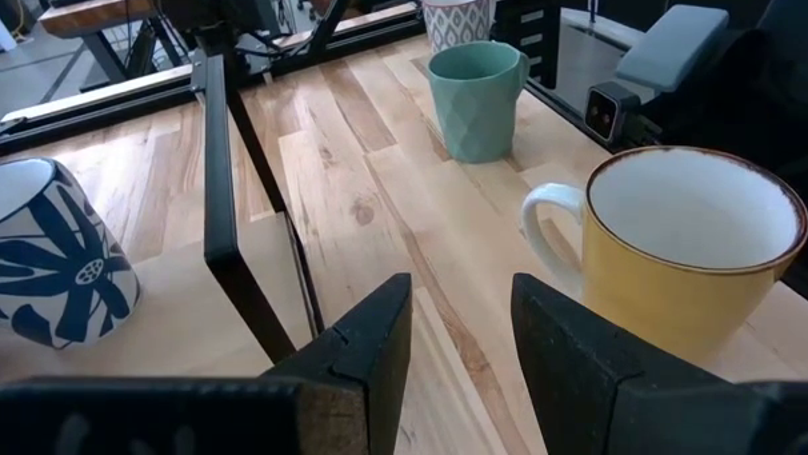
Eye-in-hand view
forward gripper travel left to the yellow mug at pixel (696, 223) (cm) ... 12.1
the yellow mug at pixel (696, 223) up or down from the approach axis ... down
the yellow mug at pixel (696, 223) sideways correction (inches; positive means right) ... +5.3
